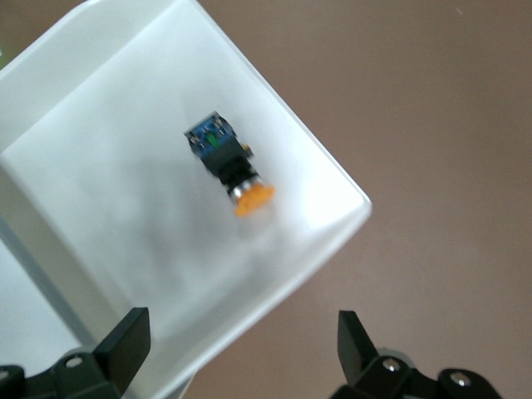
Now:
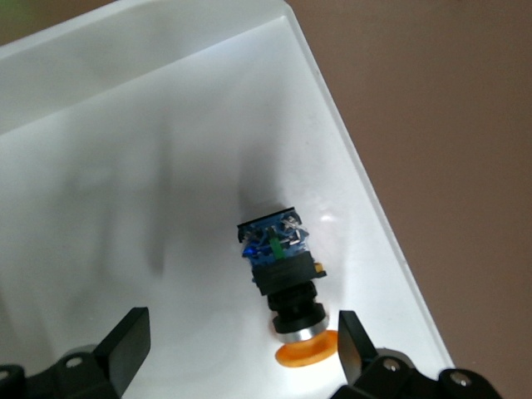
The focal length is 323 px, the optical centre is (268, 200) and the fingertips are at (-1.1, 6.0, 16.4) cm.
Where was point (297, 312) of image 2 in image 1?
[237, 178]
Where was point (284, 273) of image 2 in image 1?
[222, 154]
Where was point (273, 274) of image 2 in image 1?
[215, 157]
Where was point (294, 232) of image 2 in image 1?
[221, 127]
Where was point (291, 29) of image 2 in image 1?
[191, 4]
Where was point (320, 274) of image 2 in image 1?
[245, 149]
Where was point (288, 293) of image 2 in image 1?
[229, 167]
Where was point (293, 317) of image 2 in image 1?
[235, 181]
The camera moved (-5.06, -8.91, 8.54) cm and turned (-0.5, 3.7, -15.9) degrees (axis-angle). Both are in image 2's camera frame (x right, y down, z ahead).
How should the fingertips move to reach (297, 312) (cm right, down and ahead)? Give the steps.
Match in image 1: (237, 178)
Lens distortion: small
With the camera's turn undone = (237, 178) rotated by (0.5, -3.7, 15.9) degrees = (224, 164)
Disparity in y = 164 - 312 = -148 px
Pixels from centre = 164 - 200 = -36 px
Depth = (focal length × move down - pixels from centre × move ahead) / disparity = (323 × (-8.91) - (-36) × 8.54) / (-148) = (-2877.93 - (-307.44)) / (-148) = -2570.49 / (-148) = 17.4 cm
Right of the camera = (x - centre x) × depth / focal length = (297 - 268) × 17.4 / 323 = 1.6 cm
Down from the camera = (y - centre y) × depth / focal length = (312 - 200) × 17.4 / 323 = 6.0 cm
From the fingertips = (right, down, depth) - fingertips = (1.6, 6.0, 17.4) - (-1.1, 6.0, 16.4) = (2.7, 0.0, 1.0) cm
Would closing now pinch that exact spot? maybe
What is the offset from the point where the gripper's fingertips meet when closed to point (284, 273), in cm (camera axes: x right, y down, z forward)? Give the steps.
Match in image 1: (222, 154)
Lens distortion: small
With the camera's turn undone = (222, 154) rotated by (0.5, -3.7, 15.9) degrees = (216, 137)
Disparity in y = 137 - 273 = -136 px
Pixels from centre = 137 - 200 = -63 px
Depth = (focal length × move down - pixels from centre × move ahead) / disparity = (323 × (-8.91) - (-63) × 8.54) / (-136) = (-2877.93 - (-538.02)) / (-136) = -2339.91 / (-136) = 17.2 cm
Right of the camera = (x - centre x) × depth / focal length = (284 - 268) × 17.2 / 323 = 0.9 cm
Down from the camera = (y - centre y) × depth / focal length = (273 - 200) × 17.2 / 323 = 3.9 cm
From the fingertips = (right, down, depth) - fingertips = (0.9, 3.9, 17.2) - (-1.1, 6.0, 16.4) = (2.0, -2.1, 0.8) cm
Would closing now pinch that exact spot? no
